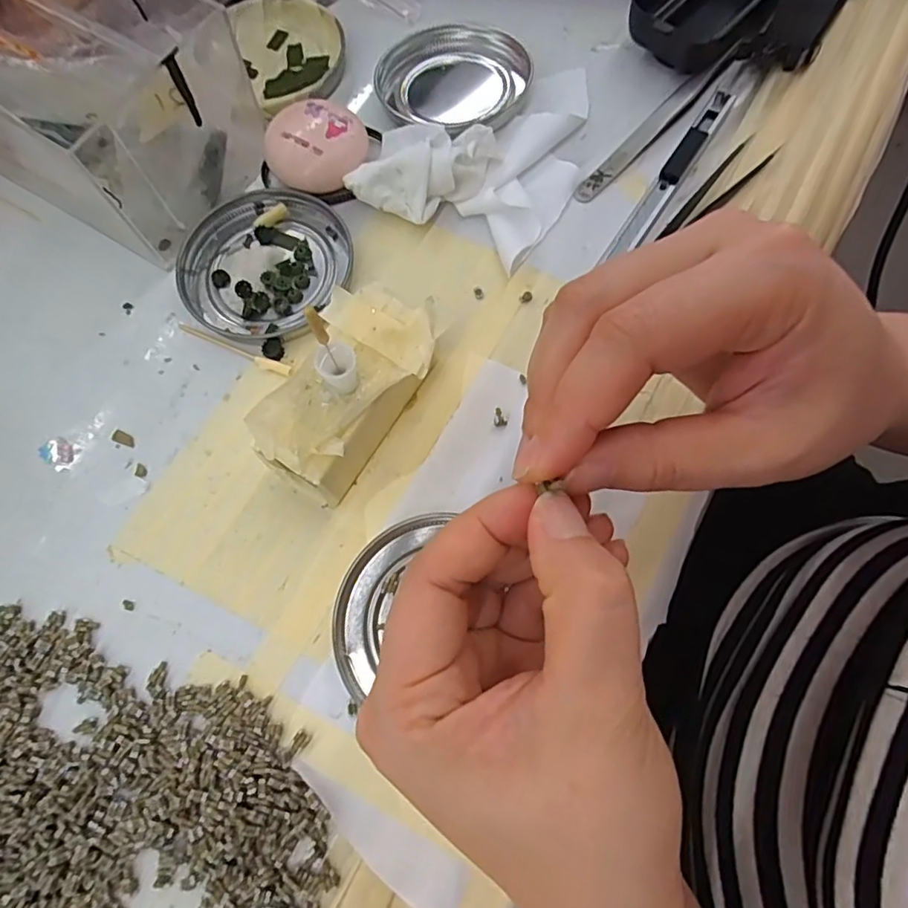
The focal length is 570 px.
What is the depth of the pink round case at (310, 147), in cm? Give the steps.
Endpoints: (264, 146), (369, 146)
Physical size ≈ 5.1 cm
Apparent size = 369 - 264 = 105 px
Depth = focal length * physical size / apparent size = 570 * 5.1 / 105 = 27.7 cm
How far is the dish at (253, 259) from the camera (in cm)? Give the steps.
Endpoints: (174, 270), (352, 270)
Physical size ≈ 8.4 cm
Apparent size = 352 - 174 = 178 px
Depth = focal length * physical size / apparent size = 570 * 8.4 / 178 = 26.9 cm
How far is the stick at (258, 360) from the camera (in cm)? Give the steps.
Endpoints: (180, 328), (292, 370)
Physical size ≈ 5.3 cm
Apparent size = sqrt((292 - 180)^2 + (370 - 328)^2) = 120 px
Depth = focal length * physical size / apparent size = 570 * 5.3 / 120 = 25.2 cm
